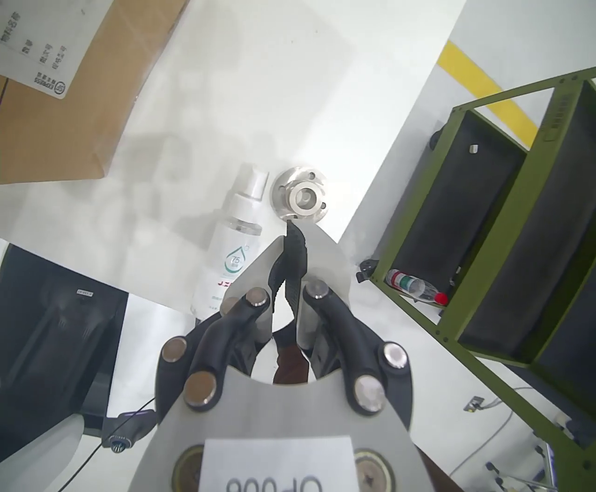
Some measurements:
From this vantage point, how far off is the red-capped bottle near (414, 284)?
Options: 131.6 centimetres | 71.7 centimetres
71.7 centimetres

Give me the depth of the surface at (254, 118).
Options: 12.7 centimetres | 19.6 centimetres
19.6 centimetres

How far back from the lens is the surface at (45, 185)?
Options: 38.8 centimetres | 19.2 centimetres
19.2 centimetres

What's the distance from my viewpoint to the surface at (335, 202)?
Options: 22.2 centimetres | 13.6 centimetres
22.2 centimetres

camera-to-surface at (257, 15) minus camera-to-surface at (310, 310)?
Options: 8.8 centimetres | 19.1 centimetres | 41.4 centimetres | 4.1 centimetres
8.8 centimetres

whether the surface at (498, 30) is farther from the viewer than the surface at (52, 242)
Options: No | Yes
Yes

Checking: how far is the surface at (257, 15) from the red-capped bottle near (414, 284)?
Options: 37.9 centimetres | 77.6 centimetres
77.6 centimetres

